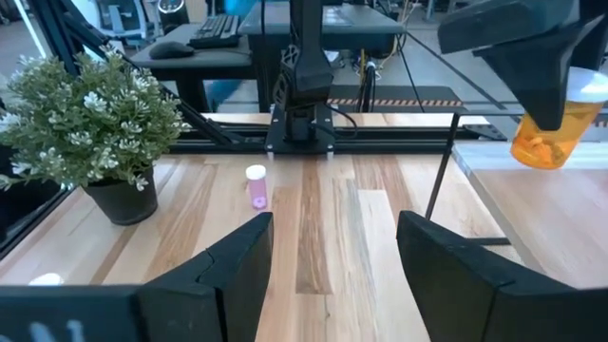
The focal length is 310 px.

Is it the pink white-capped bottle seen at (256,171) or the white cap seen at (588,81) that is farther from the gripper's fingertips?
the pink white-capped bottle
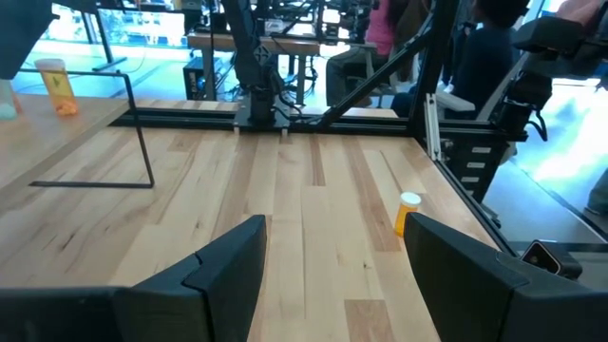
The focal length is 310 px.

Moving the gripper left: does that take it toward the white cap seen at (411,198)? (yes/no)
no
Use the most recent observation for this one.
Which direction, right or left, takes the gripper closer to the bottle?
left
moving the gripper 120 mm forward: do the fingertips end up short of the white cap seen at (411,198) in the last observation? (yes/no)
yes
